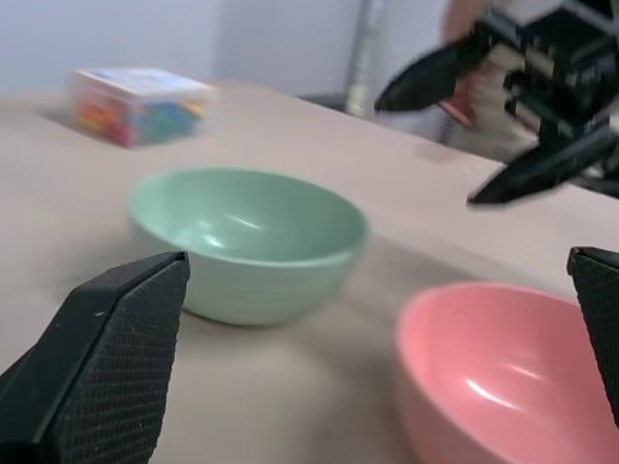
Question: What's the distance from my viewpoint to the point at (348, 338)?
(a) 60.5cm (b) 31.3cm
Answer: b

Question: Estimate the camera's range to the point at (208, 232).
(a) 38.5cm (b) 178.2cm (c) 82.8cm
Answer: a

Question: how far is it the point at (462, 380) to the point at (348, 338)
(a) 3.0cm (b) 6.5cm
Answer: b

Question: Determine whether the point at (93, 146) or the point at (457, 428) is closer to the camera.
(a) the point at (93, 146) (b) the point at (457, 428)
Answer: b

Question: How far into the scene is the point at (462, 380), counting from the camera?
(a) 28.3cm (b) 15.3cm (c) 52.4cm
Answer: a

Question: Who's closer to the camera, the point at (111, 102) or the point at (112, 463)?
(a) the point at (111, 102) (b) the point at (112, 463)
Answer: b

